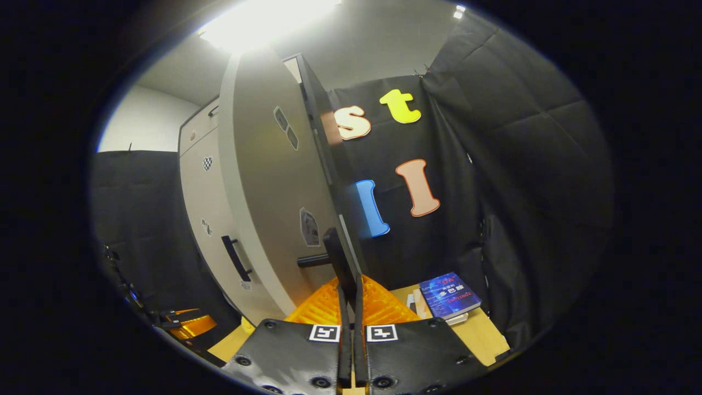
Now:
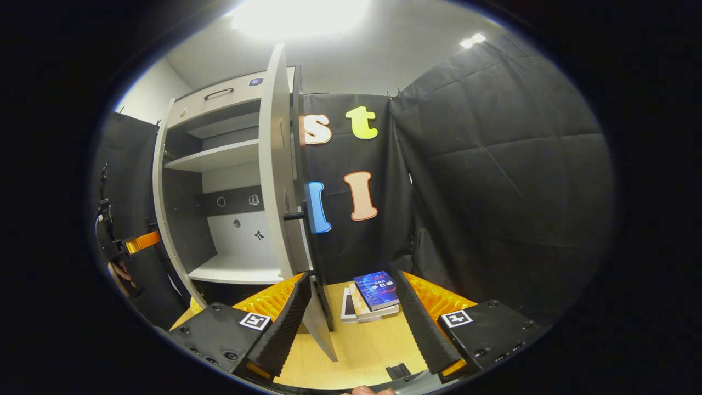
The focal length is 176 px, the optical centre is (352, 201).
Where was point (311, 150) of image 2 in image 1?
[351, 146]
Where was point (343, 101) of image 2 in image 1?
[371, 88]
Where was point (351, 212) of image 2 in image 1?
[410, 208]
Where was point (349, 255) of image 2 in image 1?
[414, 256]
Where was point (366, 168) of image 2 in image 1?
[418, 155]
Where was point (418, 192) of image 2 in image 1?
[481, 174]
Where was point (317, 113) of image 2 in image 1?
[348, 105]
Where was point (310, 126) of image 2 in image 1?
[343, 120]
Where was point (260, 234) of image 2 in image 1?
hidden
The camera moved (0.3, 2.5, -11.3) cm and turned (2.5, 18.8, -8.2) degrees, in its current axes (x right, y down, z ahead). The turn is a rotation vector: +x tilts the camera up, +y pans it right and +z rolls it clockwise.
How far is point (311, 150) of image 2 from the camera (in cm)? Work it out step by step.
Match in image 1: (351, 146)
Lens distortion: too large to triangulate
Estimated depth ≈ 95.5 cm
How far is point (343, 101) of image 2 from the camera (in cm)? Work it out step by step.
Match in image 1: (371, 88)
Lens distortion: too large to triangulate
Estimated depth ≈ 101.1 cm
